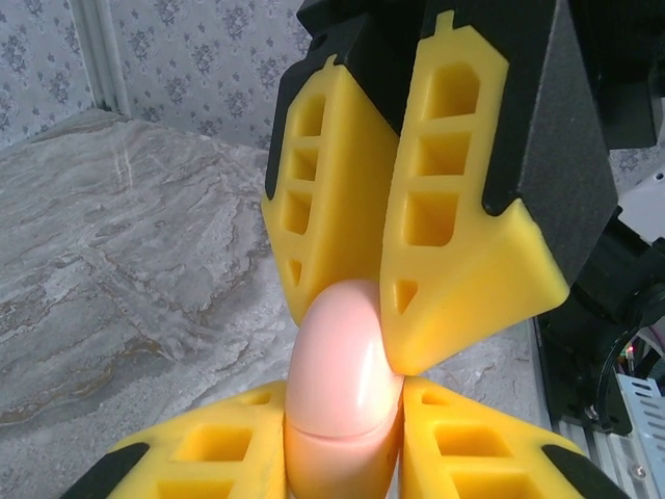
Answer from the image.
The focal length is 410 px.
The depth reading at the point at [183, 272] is 17.1 inches.
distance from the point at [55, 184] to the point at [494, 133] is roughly 23.7 inches
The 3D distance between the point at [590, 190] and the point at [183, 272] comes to 16.3 inches.
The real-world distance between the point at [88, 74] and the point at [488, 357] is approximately 30.7 inches.
